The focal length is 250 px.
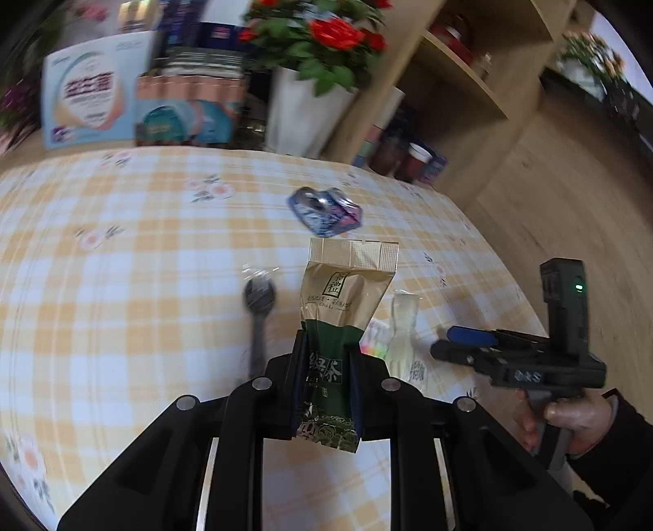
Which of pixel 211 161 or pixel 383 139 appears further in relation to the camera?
pixel 383 139

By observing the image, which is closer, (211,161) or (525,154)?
(211,161)

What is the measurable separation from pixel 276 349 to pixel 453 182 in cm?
76.9

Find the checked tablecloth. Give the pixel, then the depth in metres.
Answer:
[122, 244], 0.190 metres

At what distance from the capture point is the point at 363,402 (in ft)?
0.229

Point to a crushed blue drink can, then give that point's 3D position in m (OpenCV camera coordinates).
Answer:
[326,210], at (0.002, -0.076, 0.308)

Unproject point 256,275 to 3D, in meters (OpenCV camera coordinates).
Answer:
(-0.067, 0.003, 0.238)

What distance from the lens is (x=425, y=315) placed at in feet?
0.982

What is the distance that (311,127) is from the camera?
1.426 ft

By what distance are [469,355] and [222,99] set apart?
0.475m

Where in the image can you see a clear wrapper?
[258,314]

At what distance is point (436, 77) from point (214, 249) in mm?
929

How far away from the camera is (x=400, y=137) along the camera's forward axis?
2.582ft

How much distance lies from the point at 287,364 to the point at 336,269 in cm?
5.4

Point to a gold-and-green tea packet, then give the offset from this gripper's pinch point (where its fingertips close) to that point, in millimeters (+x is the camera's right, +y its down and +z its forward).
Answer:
[347, 294], offset (11, -24, -15)

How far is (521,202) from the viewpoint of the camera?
0.593 meters

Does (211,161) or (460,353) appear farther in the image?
(211,161)

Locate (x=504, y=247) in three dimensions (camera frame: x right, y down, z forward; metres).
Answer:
(0.584, -0.079, 0.665)

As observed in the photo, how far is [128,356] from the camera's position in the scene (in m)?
0.139

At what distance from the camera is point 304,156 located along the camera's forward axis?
493 mm

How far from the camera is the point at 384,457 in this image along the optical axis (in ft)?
0.541
